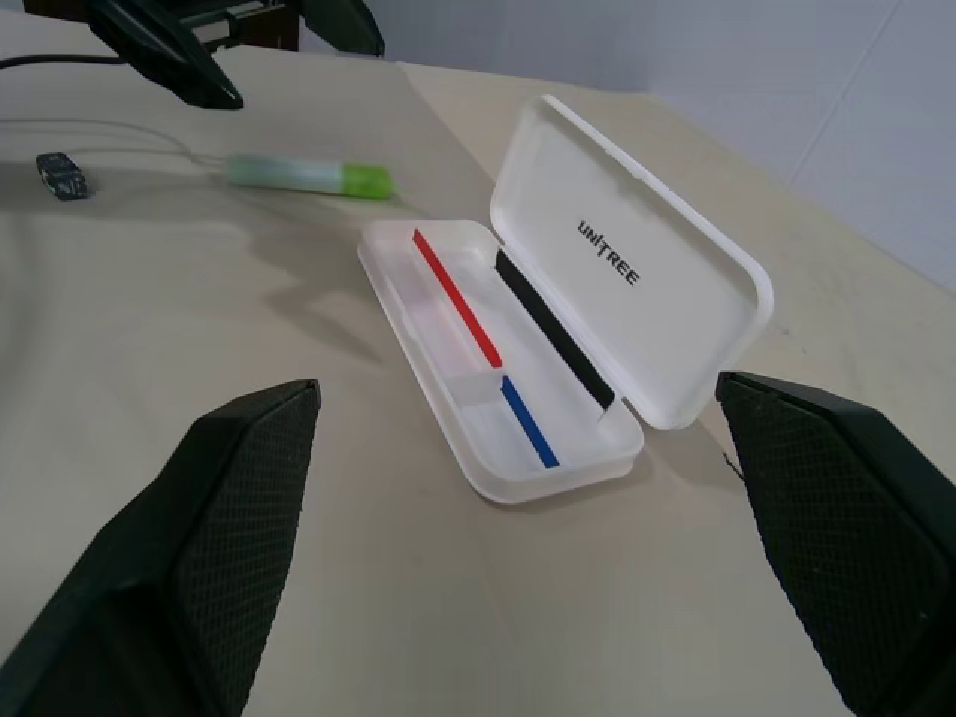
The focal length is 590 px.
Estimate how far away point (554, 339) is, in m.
0.325
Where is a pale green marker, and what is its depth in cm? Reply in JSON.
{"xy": [306, 174], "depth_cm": 40.7}
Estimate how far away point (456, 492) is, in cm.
23.6
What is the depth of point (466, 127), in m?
0.573
